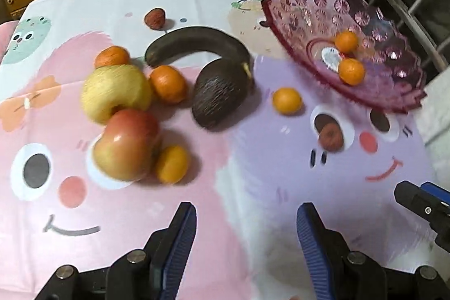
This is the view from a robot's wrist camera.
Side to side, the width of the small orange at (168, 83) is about 33 millimeters.
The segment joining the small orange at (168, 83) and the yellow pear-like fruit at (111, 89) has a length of 61 millimeters.
